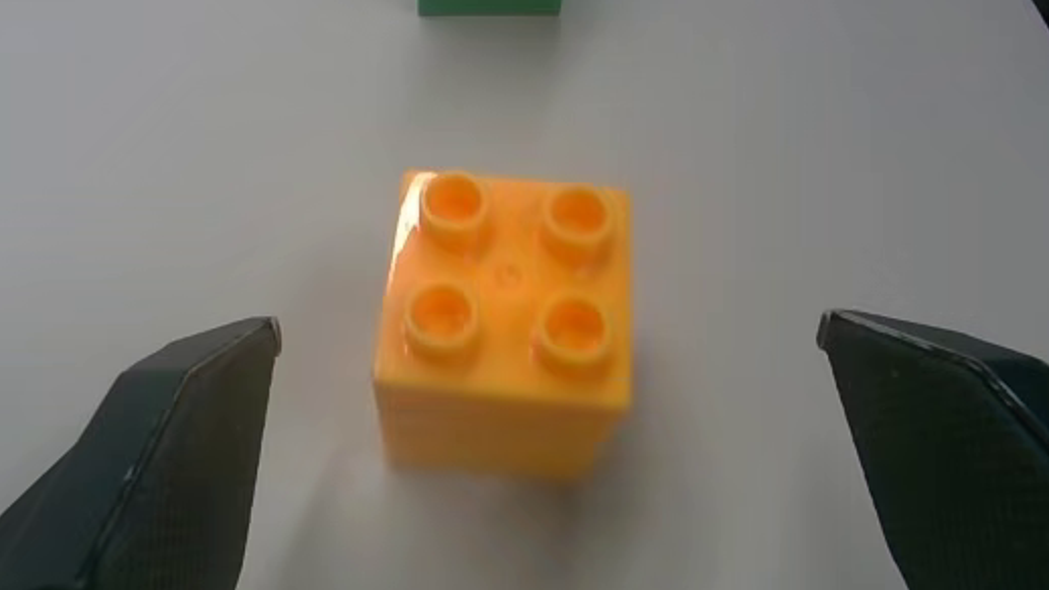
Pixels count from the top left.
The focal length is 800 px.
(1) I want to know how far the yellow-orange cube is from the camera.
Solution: roughly 0.092 m
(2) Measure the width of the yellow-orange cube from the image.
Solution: roughly 0.029 m
